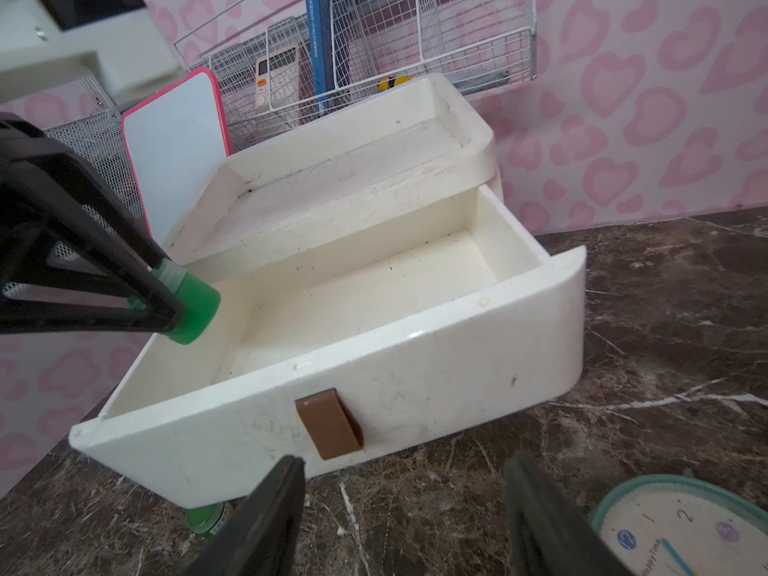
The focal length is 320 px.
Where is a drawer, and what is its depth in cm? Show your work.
Pixel: (426, 315)
Endpoints: (70, 435), (583, 272)
Apparent span = sqrt((583 - 70)^2 + (435 - 272)^2) = 538 px
True span: about 25.7 cm
Depth = focal length * true span / apparent span = 320 * 25.7 / 538 = 15.3 cm
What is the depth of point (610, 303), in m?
0.398
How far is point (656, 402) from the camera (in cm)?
30.0
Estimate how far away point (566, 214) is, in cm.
55.3
